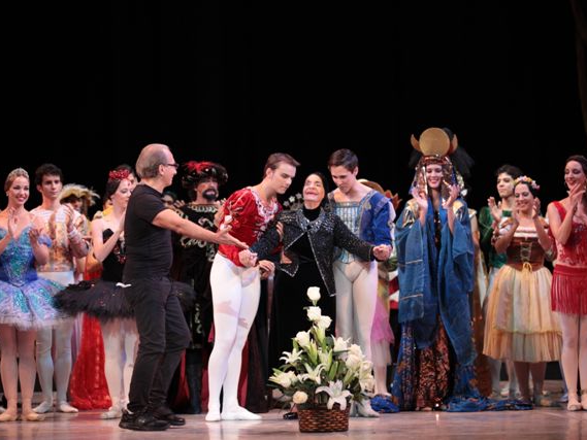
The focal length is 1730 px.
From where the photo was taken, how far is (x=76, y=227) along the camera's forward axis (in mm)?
11936

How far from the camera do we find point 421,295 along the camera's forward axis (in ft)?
36.2

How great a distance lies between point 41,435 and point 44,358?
214cm

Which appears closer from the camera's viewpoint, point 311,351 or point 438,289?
point 311,351

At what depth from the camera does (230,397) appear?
1028cm

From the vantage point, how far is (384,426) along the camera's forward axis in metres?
9.48

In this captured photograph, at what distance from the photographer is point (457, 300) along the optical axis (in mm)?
11122

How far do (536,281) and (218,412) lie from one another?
2.53 m

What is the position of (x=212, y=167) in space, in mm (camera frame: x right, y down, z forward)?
(-527, -340, 11217)

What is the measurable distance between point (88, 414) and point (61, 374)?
0.44 metres

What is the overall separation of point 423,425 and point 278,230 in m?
1.52

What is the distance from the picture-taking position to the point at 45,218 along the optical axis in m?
11.2

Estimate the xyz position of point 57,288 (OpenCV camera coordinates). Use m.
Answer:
(-1.49, 0.43, 10.96)

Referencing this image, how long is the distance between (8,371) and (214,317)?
49.8 inches

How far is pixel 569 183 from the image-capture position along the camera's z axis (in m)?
10.9

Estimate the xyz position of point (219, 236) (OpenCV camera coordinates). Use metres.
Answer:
(-0.39, 0.09, 9.00)

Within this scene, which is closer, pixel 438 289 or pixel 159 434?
pixel 159 434

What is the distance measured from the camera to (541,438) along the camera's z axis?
8237mm

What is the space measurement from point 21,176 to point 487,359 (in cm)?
359

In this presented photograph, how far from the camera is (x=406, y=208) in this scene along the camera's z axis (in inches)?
449
